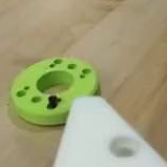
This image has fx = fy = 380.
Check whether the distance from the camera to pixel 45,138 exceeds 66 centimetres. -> No.
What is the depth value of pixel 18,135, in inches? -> About 16 inches.
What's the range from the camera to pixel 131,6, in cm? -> Looks like 56 centimetres.
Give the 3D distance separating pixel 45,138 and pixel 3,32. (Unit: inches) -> About 8 inches apart.
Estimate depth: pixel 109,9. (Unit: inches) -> Depth: 22 inches.
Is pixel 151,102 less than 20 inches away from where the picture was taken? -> Yes.
